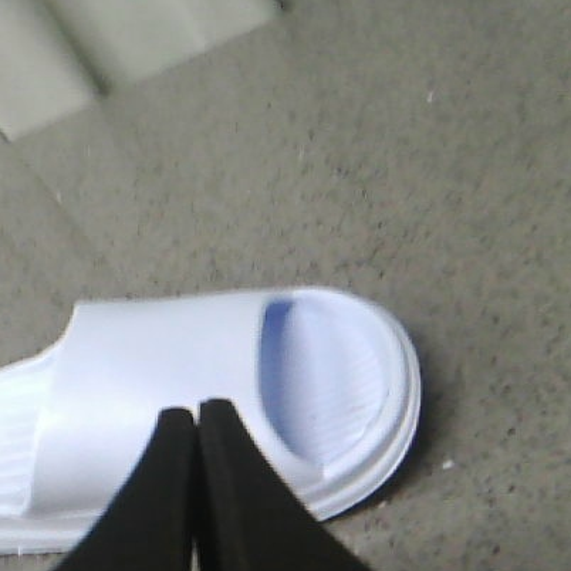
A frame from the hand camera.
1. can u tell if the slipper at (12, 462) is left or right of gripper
left
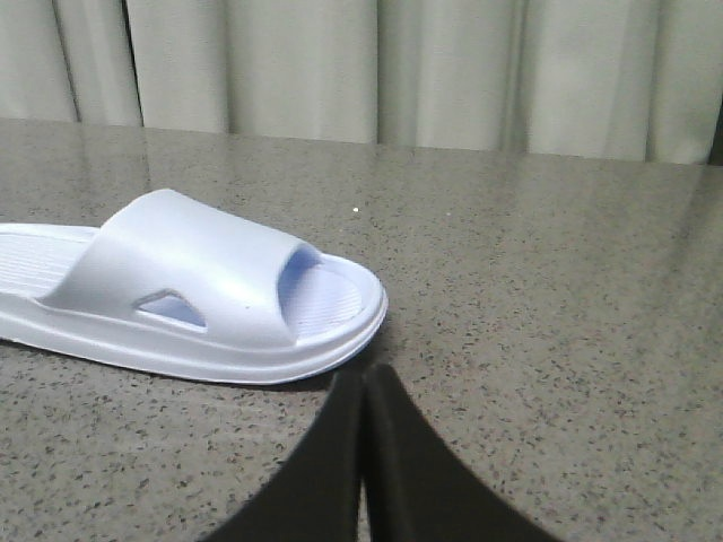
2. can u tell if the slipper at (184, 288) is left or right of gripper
left
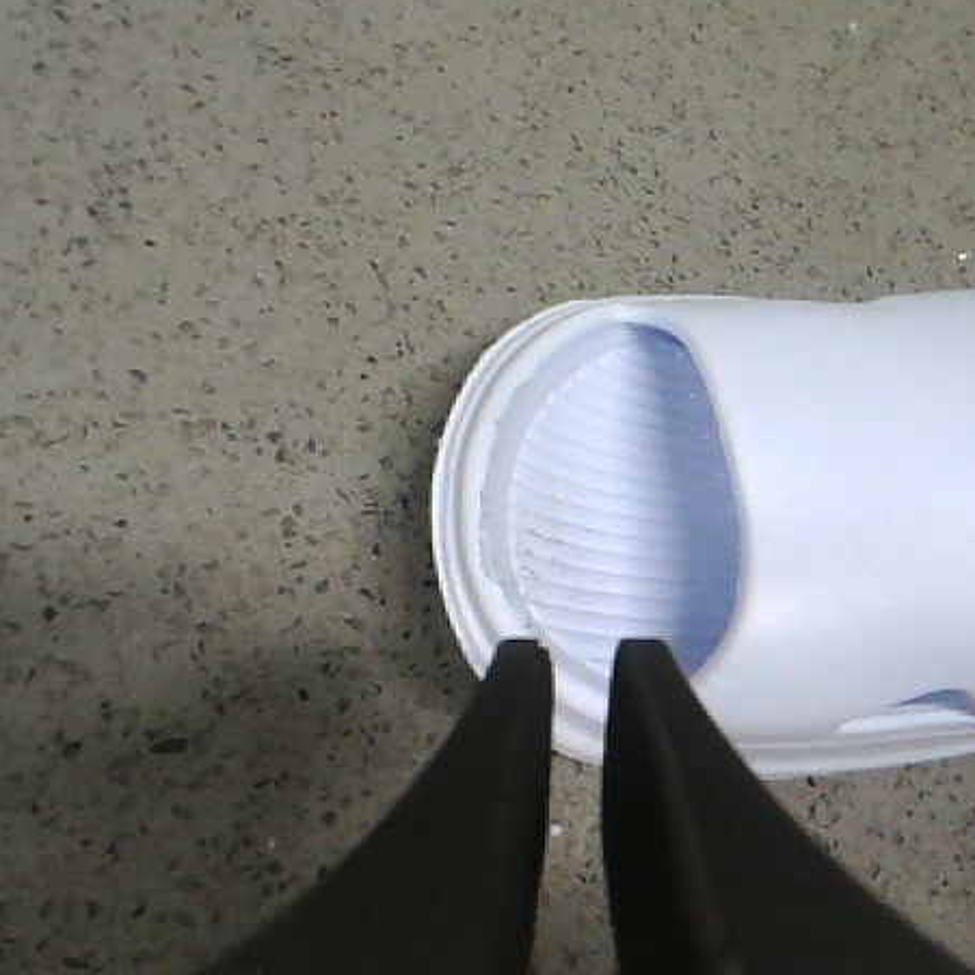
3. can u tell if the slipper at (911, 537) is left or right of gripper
right
